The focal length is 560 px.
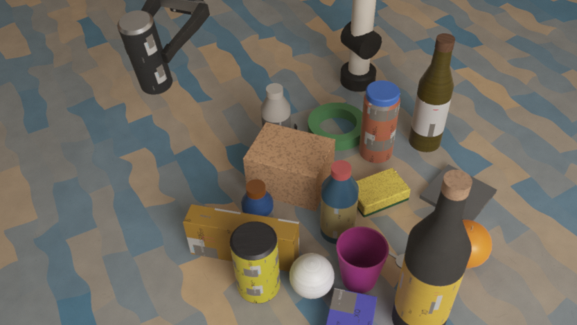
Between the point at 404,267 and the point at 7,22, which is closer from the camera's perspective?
the point at 404,267

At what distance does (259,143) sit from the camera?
0.954 m

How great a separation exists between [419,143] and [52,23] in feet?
3.153

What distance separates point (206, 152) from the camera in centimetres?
106.5

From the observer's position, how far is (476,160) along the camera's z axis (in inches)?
40.60

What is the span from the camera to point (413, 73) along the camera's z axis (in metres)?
1.220

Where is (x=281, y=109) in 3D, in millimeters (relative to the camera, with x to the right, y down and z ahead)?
(-12, -94, 982)

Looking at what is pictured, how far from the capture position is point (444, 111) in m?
0.982

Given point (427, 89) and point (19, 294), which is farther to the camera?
point (427, 89)

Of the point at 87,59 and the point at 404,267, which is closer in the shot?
the point at 404,267

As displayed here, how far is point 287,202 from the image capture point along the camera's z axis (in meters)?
0.969

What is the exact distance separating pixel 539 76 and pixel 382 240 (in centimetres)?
63.1

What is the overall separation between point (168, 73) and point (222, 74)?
0.348 m

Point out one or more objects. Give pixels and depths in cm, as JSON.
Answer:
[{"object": "bottle", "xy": [338, 201], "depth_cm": 83.2}, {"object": "ball", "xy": [312, 276], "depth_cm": 79.6}, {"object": "box", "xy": [220, 225], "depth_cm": 83.5}, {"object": "sponge", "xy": [381, 192], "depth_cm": 94.5}]

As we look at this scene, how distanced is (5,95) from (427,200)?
0.909 meters

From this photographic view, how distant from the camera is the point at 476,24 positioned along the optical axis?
1.346 metres

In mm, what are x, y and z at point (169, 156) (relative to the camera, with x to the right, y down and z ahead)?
(-226, -11, 1058)

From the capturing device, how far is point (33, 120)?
1.141 meters
